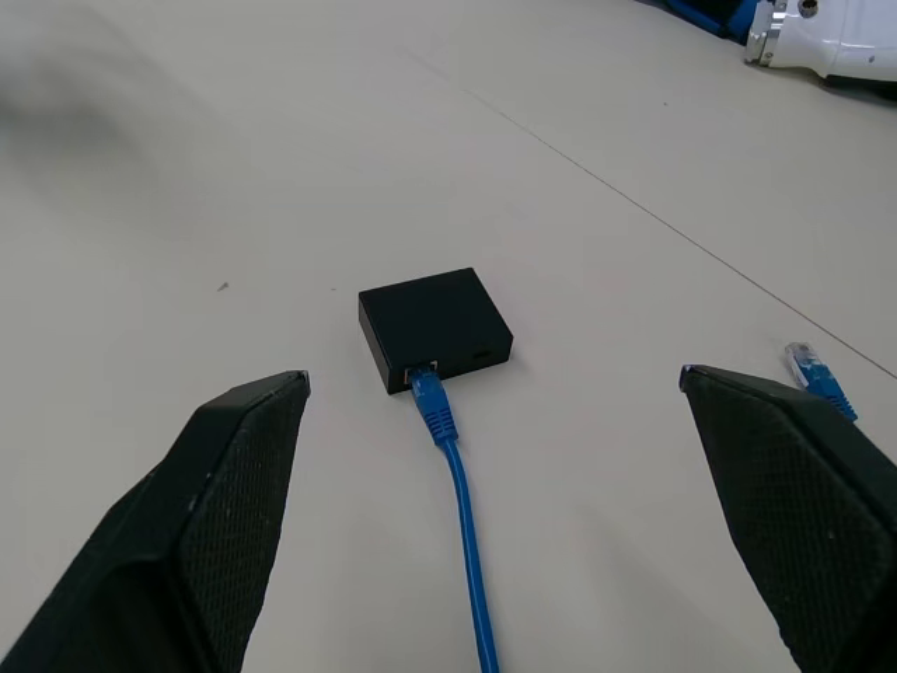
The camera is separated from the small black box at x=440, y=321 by 228 mm.
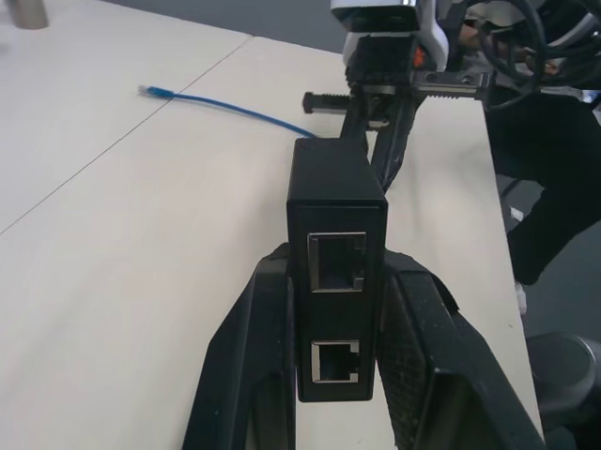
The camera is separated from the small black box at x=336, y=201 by 74 mm.
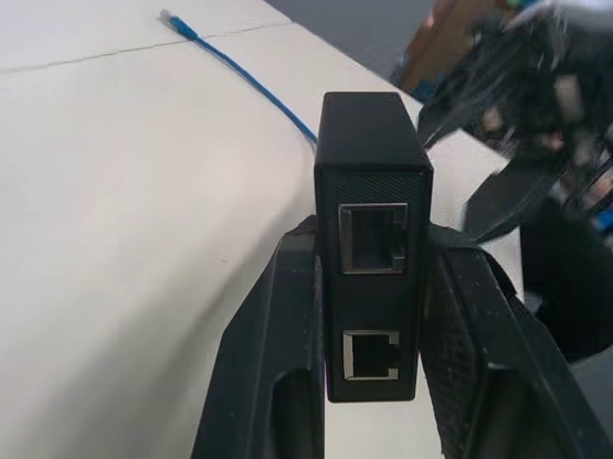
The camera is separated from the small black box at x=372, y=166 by 74 mm.
